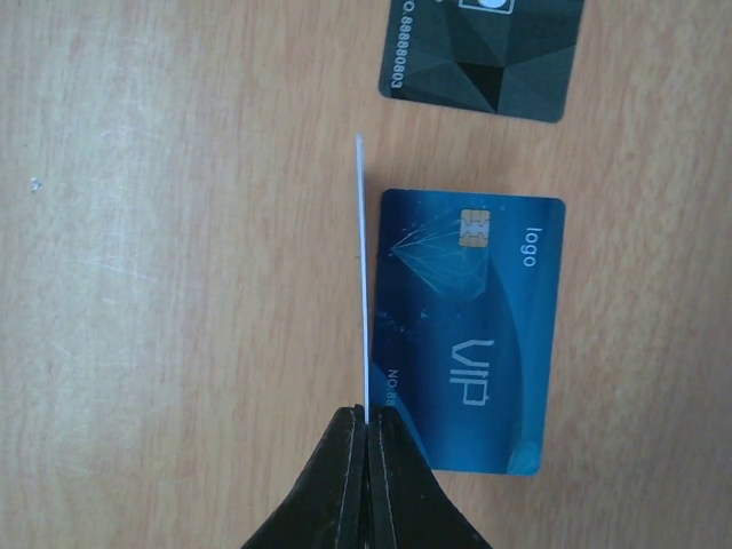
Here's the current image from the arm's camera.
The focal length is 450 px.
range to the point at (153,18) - 5.1 inches
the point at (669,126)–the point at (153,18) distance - 6.0 inches
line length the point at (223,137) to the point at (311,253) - 1.7 inches
